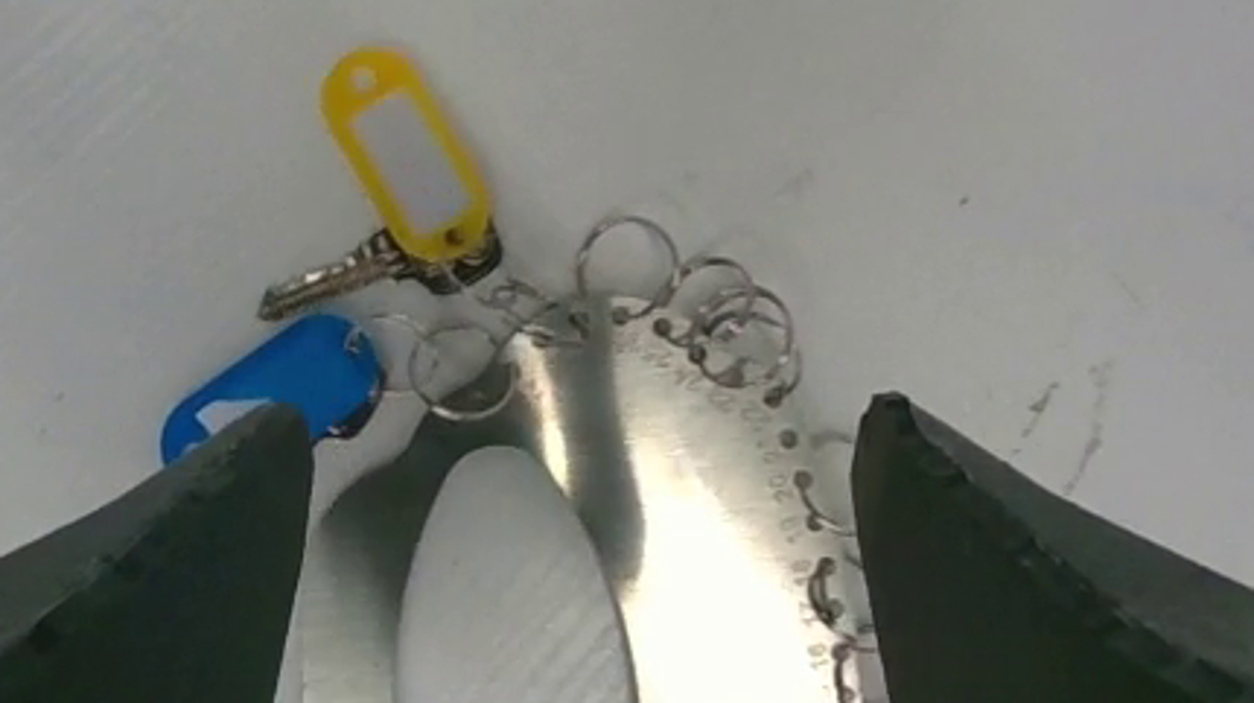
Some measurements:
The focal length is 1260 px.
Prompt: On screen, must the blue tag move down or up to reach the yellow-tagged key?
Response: Up

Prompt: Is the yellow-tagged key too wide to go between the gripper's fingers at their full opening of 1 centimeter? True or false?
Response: True

